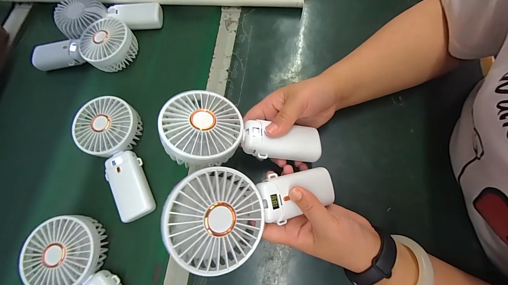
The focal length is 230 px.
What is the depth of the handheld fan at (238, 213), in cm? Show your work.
Edges: (179, 265), (323, 167)
Real span ~ 17.3 cm
Span in the image = sqrt((323 - 179)**2 + (265 - 167)**2) = 174 px
Depth = focal length * real span / span in the image = 230 * 17.3 / 174 = 22.9 cm
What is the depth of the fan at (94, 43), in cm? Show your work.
Edges: (33, 50), (138, 50)
Real span ~ 18.3 cm
Span in the image = 138 - 33 = 105 px
Depth = focal length * real span / span in the image = 230 * 18.3 / 105 = 40.1 cm
